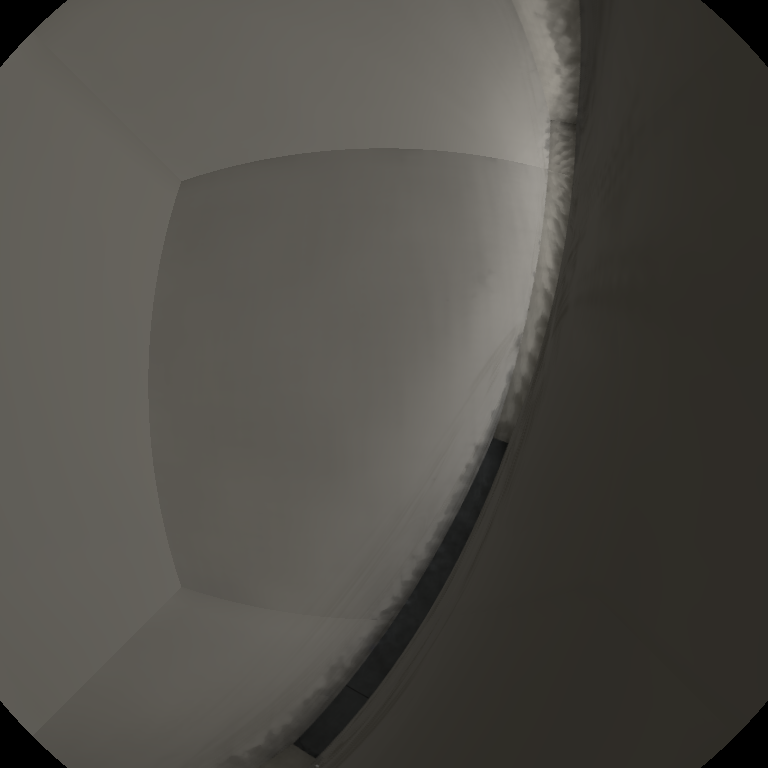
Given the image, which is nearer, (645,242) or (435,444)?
(645,242)

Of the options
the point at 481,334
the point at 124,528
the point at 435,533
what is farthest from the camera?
the point at 435,533

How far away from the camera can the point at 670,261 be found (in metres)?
0.065

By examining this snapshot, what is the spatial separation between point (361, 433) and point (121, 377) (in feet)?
0.663

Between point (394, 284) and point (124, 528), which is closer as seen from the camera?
point (124, 528)

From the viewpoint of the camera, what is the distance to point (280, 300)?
0.452 feet

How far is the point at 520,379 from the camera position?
2.200 meters

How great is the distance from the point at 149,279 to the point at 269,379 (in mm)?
81

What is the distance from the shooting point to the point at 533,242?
1.166 metres

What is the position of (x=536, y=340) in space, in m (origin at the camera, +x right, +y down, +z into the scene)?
(1.102, -0.314, 1.962)

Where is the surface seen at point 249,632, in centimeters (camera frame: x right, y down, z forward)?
(-12.4, 22.9, 18.9)

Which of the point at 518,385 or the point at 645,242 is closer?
the point at 645,242

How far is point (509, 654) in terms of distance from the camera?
8.0cm

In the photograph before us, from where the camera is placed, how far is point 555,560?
100mm

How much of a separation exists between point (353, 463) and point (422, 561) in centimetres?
125.0

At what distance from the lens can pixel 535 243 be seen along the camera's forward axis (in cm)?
127.5

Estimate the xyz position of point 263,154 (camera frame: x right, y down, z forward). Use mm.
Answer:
(-52, -98, 95)

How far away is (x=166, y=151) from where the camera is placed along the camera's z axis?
6.1cm

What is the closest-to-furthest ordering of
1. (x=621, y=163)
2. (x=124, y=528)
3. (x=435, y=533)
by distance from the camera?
(x=124, y=528), (x=621, y=163), (x=435, y=533)

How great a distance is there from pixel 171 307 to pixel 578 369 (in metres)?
0.285

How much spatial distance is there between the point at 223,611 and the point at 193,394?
0.573ft

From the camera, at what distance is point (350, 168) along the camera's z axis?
14.1cm

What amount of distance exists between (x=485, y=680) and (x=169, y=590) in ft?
0.561
